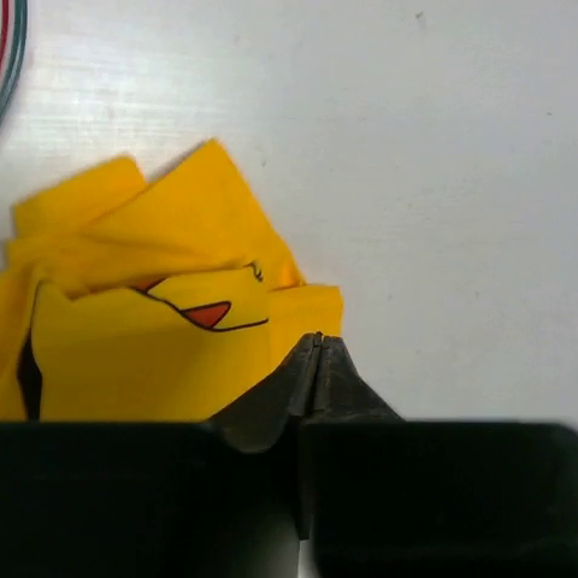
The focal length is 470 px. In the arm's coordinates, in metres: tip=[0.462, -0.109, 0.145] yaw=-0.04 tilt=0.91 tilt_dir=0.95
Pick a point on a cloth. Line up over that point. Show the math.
Cloth: at (159, 298)
Where the gripper would land: (236, 310)
Error right in the picture ≈ -0.032 m
Error up in the picture ≈ 0.010 m
Picture right, in the arm's axes = (cos(yaw), sin(yaw)) = (cos(-0.04), sin(-0.04)) = (0.999, -0.040)
Picture up, in the arm's axes = (-sin(yaw), cos(yaw)) = (0.040, 0.999)
Move = error right × picture right + error up × picture up = -0.032 × (0.999, -0.040) + 0.010 × (0.040, 0.999) = (-0.032, 0.011) m
Goal = tip + move = (0.462, -0.109) + (-0.032, 0.011) = (0.430, -0.098) m
Distance to move = √((-0.032)² + 0.011²) = 0.034 m
Already lined up (within 0.02 m)? 0.034 ≥ 0.02, so no
